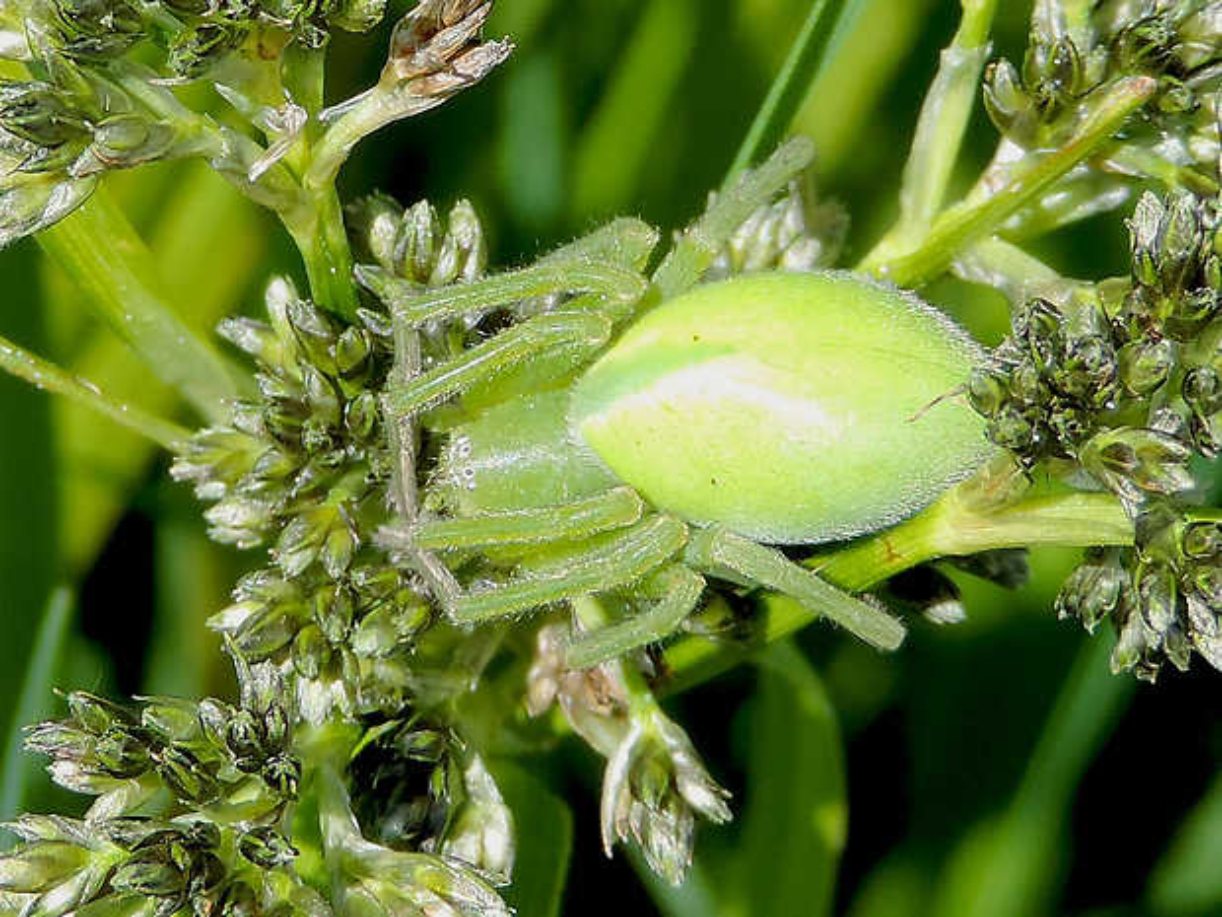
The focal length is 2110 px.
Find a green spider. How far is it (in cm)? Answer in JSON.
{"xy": [675, 426], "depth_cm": 4.7}
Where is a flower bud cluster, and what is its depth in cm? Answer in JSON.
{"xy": [326, 474], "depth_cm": 5.0}
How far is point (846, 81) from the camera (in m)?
0.064
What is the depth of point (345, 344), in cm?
5.0
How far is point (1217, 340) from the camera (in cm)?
4.5
